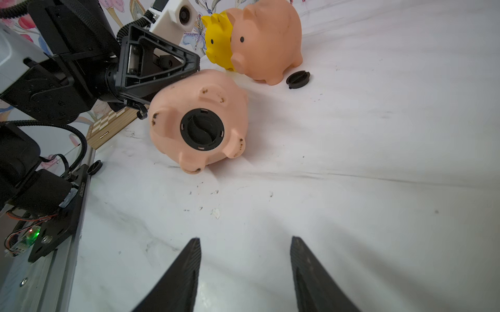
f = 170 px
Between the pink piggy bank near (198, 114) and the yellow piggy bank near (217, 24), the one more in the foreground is the pink piggy bank.
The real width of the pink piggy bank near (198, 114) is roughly 0.10 meters.
